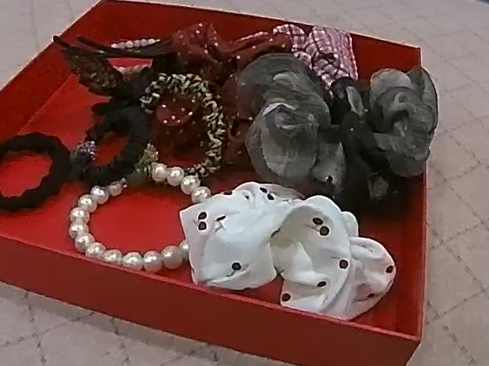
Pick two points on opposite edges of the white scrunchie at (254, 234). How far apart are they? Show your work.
Physical size ≈ 9.2 cm
Opposite edges: (180, 218), (394, 275)
Apparent size = sqrt((394 - 180)^2 + (275 - 218)^2) = 221 px
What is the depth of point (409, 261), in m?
0.226
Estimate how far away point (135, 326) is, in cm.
22.0
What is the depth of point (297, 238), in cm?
19.3
